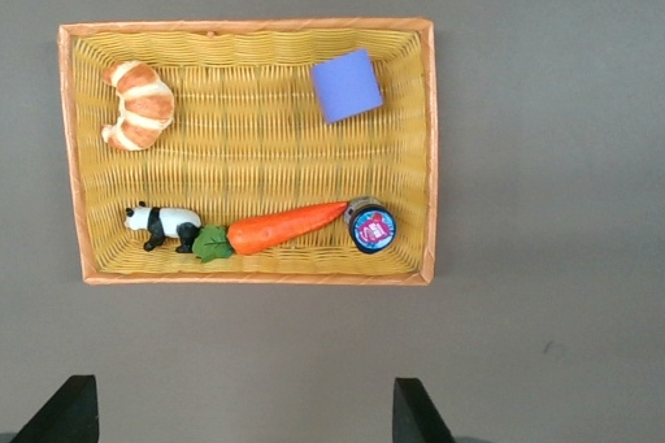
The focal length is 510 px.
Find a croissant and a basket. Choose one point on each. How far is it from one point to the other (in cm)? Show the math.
Croissant: at (147, 100), depth ≈ 54.9 cm
Basket: at (248, 147), depth ≈ 60.0 cm
Offset across the image ≈ 11.7 cm
Depth offset = 60.0 − 54.9 = 5.1 cm
Total distance = √(offset across the image² + depth offset²) = √(11.7² + 5.1²) = 12.8 cm
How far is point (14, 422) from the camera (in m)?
0.665
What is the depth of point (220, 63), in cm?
58.0
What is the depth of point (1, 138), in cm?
61.0
